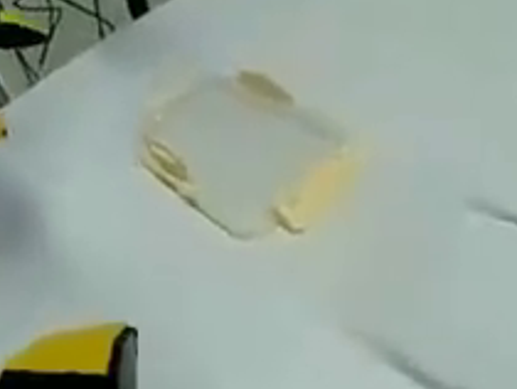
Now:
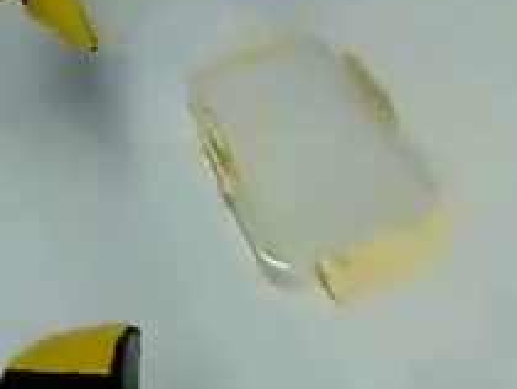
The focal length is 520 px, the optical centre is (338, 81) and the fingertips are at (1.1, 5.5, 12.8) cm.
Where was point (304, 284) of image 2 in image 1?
[266, 232]
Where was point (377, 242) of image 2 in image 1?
[312, 183]
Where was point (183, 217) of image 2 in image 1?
[158, 229]
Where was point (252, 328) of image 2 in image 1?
[240, 275]
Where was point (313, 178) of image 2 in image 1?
[249, 162]
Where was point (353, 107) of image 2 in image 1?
[258, 108]
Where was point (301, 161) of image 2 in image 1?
[235, 155]
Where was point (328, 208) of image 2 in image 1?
[266, 176]
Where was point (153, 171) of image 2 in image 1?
[124, 210]
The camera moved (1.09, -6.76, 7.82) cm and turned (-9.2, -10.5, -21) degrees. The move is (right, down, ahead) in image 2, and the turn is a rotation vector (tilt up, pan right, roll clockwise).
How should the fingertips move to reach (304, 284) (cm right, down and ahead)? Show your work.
In image 1: (266, 232)
Lens distortion: noticeable, but triangulation still works here
Corrected for the turn = (266, 232) rotated by (9.2, 10.5, 21) degrees = (328, 128)
Shift in y = 128 - 284 = -156 px
Pixels from centre = 128 - 81 = 47 px
Depth = (focal length * move down - pixels from centre * move ahead) / shift = (520 * (-6.76) - 47 * 7.82) / (-156) = (-3515.2 - 367.54) / (-156) = -3882.74 / (-156) = 24.9 cm
Right of the camera ~ -1.7 cm
Down from the camera ~ 10.3 cm
Offset = (right, down, depth) - fingertips = (-1.7, 10.3, 24.9) - (1.1, 5.5, 12.8) = (-2.8, 4.8, 12.1) cm
If I closed now, would that point be between the fingertips? no
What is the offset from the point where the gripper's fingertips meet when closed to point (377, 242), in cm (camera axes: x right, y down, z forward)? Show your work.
In image 1: (312, 183)
Lens distortion: small
Corrected for the turn = (312, 183) rotated by (9.2, 10.5, 21) degrees = (386, 101)
Shift in y = 101 - 242 = -141 px
Pixels from centre = 101 - 81 = 20 px
Depth = (focal length * move down - pixels from centre * move ahead) / shift = (520 * (-6.76) - 20 * 7.82) / (-141) = (-3515.2 - 156.4) / (-141) = -3671.6 / (-141) = 26.0 cm
Right of the camera ~ 2.0 cm
Down from the camera ~ 8.4 cm
Offset = (right, down, depth) - fingertips = (2.0, 8.4, 26.0) - (1.1, 5.5, 12.8) = (0.9, 2.9, 13.2) cm
If I closed now, would that point be between the fingertips? no
